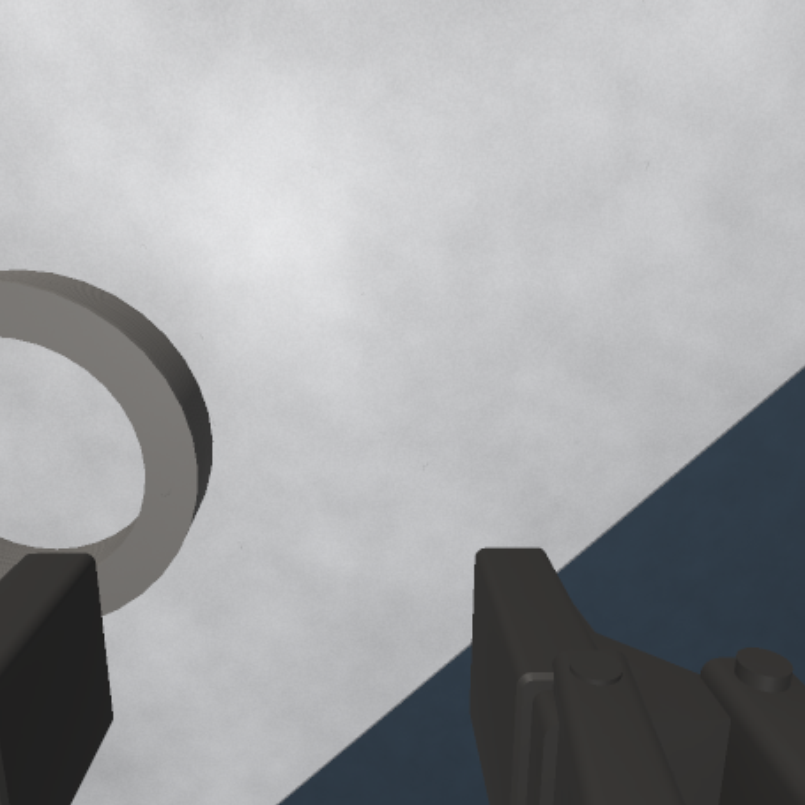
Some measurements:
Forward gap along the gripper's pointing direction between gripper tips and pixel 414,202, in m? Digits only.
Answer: 0.136
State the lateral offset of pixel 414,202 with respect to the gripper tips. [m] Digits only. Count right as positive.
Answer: 0.025
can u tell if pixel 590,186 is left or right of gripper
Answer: right
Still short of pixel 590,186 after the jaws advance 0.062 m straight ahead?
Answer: yes
